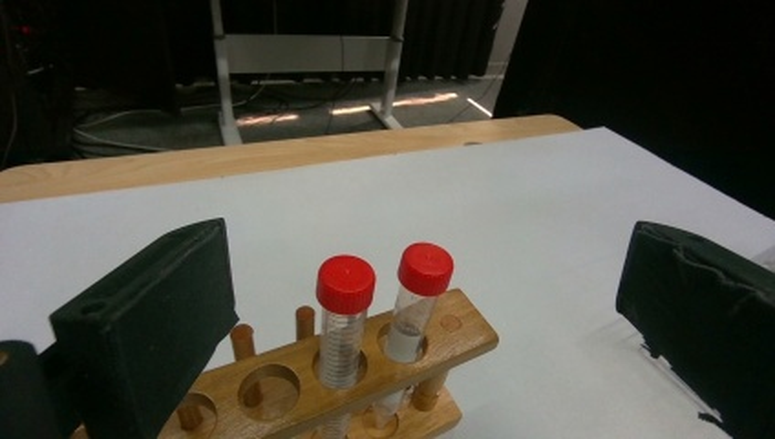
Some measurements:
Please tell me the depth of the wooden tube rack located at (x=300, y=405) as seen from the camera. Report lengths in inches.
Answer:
5.9 in.
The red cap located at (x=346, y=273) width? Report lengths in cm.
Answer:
1.9 cm.
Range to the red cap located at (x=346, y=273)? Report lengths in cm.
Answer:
14.1 cm.
